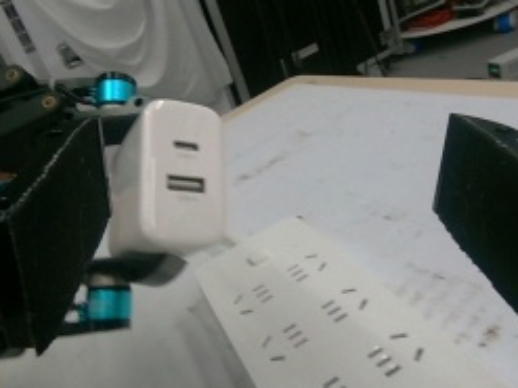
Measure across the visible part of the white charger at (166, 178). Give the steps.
Actual span ≈ 4.9 cm
Endpoints: (166, 101), (166, 252)
Apparent span = 252 - 101 = 151 px
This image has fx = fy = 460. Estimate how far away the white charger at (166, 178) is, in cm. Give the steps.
Depth = focal length * actual span / apparent span = 460 * 4.9 / 151 = 14.9 cm
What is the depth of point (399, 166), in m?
0.41
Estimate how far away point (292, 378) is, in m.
0.22
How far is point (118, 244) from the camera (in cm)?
14.8
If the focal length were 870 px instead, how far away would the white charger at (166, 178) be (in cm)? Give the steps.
Depth = focal length * actual span / apparent span = 870 * 4.9 / 151 = 28.2 cm
